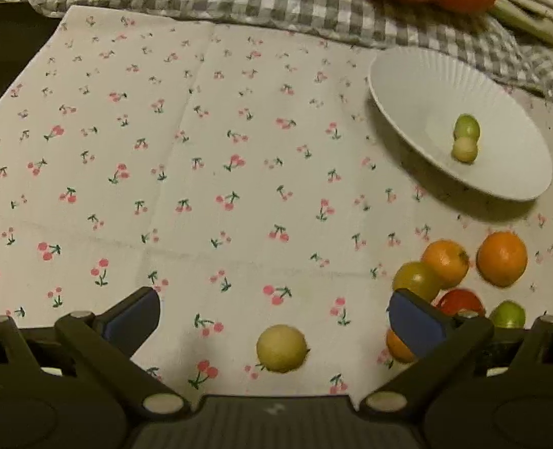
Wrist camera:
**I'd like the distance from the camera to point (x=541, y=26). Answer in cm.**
roughly 51.1 cm

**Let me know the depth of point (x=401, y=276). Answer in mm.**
roughly 243 mm

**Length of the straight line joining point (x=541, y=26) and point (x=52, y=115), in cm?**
roughly 78.3 cm

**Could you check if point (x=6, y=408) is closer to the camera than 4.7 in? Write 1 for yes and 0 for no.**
1

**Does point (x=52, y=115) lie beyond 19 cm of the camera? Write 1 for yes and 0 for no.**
1

